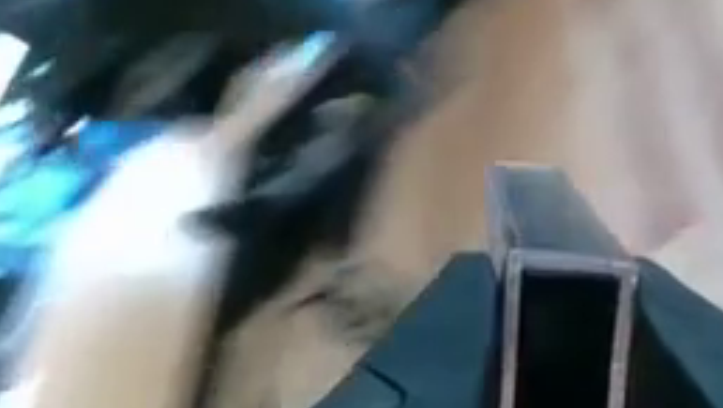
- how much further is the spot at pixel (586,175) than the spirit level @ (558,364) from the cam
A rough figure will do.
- 332mm
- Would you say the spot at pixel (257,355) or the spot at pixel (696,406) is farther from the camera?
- The spot at pixel (257,355)
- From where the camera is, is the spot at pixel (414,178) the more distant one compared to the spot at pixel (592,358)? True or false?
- True
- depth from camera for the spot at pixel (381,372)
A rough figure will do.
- 76mm
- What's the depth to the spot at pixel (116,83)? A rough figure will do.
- 225mm
